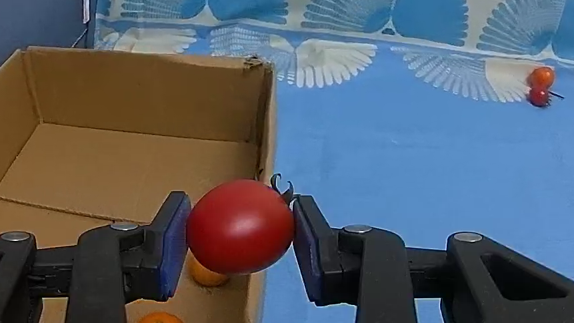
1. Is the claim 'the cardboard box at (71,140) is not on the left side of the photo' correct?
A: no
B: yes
A
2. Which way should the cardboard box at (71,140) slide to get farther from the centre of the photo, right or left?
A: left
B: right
A
